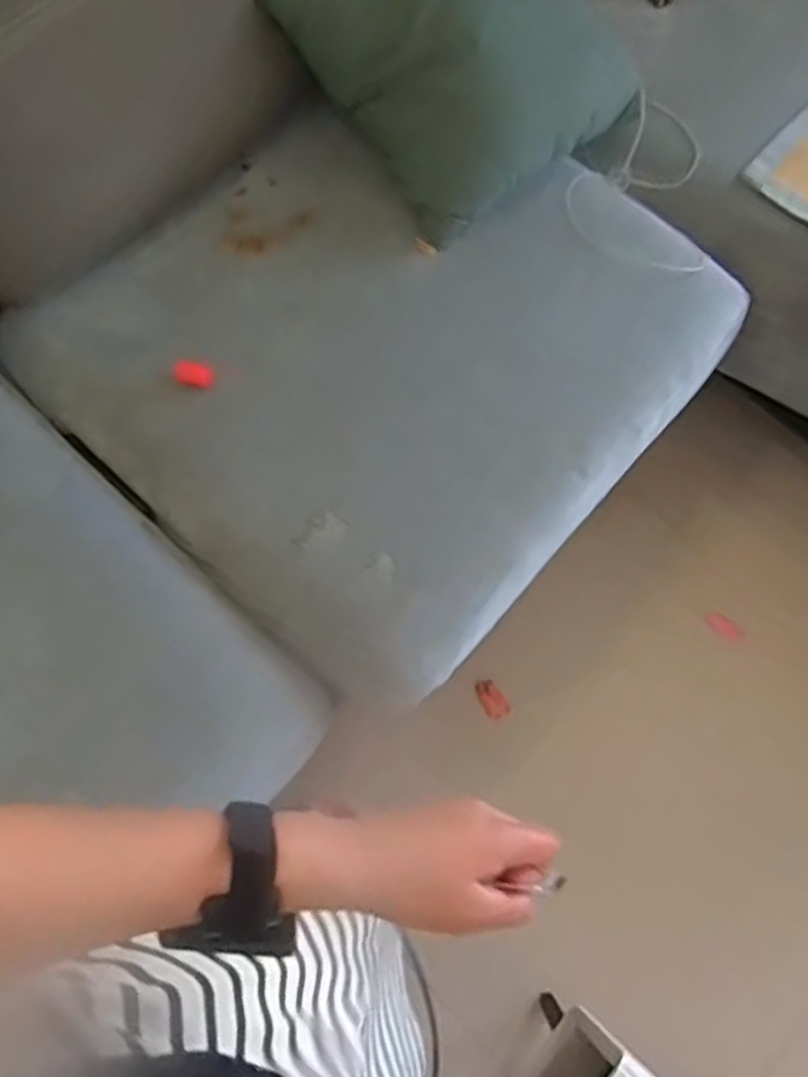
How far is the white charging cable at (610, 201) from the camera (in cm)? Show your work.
Edges: (641, 87), (641, 266)
Physical span: about 24.3 cm
Span in the image = 266 - 87 = 179 px
Focal length: about 840 px
Distance from the camera = focal length * physical span / span in the image = 840 * 24.3 / 179 = 114.0 cm
